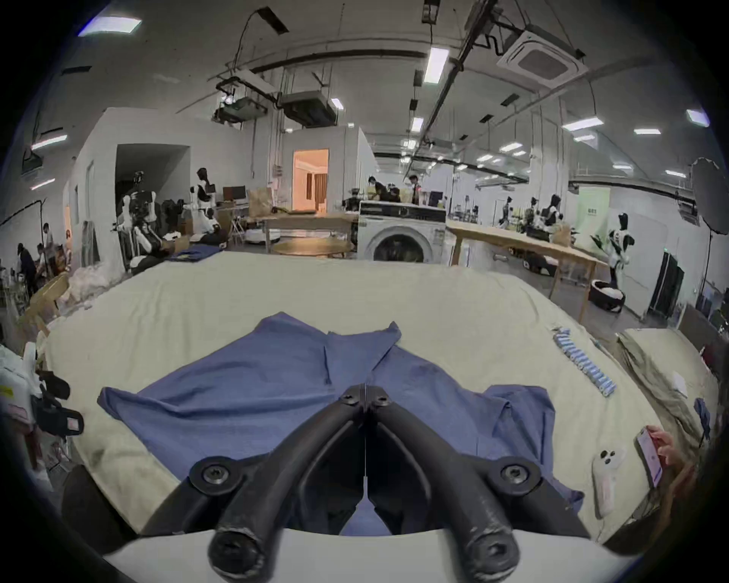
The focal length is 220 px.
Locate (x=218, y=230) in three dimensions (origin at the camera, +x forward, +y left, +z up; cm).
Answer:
(315.4, 257.0, 108.7)

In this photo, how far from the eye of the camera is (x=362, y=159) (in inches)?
230.95

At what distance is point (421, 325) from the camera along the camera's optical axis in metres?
0.53

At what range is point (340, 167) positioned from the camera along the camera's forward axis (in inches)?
216.38

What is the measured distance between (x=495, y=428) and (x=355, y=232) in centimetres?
156.0

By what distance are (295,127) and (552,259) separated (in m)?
7.38

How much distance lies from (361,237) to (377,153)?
301.05 inches

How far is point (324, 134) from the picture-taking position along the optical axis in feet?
16.69

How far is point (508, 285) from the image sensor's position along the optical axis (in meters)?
0.83

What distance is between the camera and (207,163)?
3586 mm

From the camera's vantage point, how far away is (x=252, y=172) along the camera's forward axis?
494.9 centimetres

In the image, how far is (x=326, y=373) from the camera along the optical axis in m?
0.34

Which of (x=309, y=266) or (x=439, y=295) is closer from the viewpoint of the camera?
(x=439, y=295)

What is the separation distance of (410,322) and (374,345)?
18.7 centimetres

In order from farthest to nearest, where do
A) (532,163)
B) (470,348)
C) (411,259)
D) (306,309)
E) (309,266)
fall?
(532,163) > (411,259) > (309,266) > (306,309) > (470,348)

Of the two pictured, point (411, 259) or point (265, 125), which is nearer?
point (411, 259)

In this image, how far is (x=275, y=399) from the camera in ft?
0.90

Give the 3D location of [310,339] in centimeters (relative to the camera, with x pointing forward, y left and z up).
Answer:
(40.9, 10.7, -9.4)

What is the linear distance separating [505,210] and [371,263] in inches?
245.88

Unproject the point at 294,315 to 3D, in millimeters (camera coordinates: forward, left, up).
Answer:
(536, 180, -61)

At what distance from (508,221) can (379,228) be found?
5786 millimetres

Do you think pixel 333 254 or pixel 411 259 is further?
pixel 333 254

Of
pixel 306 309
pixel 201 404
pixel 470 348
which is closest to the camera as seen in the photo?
pixel 201 404
